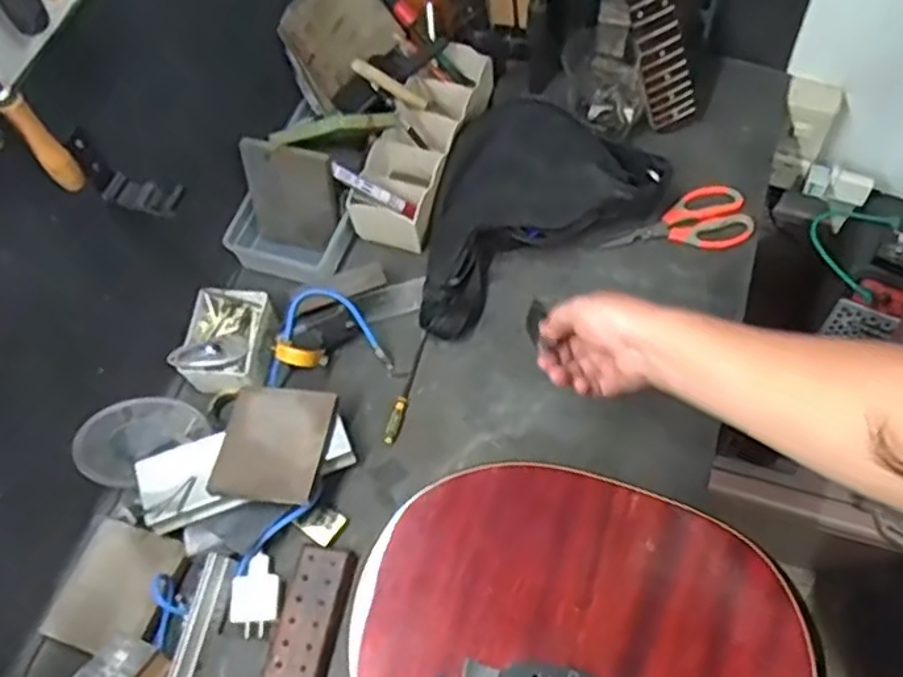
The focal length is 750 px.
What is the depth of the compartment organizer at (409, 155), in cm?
90.8
